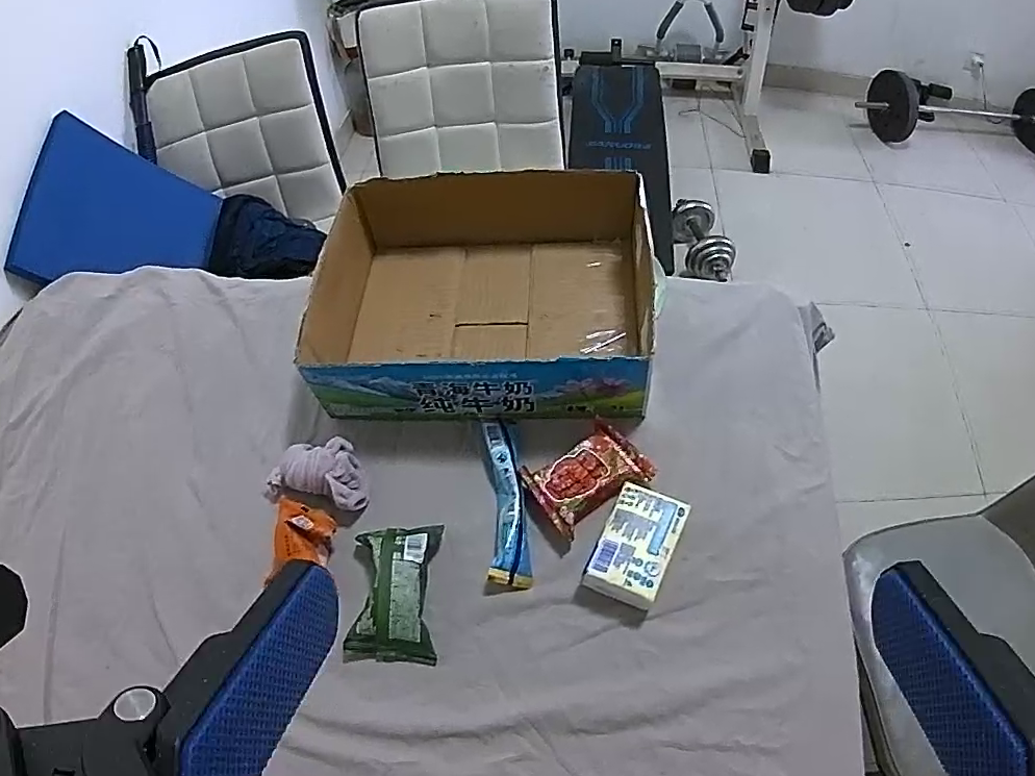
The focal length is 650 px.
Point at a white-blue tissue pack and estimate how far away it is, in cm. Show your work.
Pixel: (638, 548)
Endpoints: (614, 599), (657, 493)
Apparent span = √((657 − 614)² + (599 − 493)²) = 114 px
Physical span ≈ 9.7 cm
Distance = focal length × physical span / apparent span = 650 × 9.7 / 114 = 55.3 cm
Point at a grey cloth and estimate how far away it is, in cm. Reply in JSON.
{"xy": [120, 403], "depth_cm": 62.0}
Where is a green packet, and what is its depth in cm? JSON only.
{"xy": [396, 597], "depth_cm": 48.9}
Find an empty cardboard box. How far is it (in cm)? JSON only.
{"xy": [483, 288], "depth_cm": 71.6}
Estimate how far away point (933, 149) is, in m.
2.158
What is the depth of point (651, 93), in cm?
189.1
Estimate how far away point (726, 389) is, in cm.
65.6
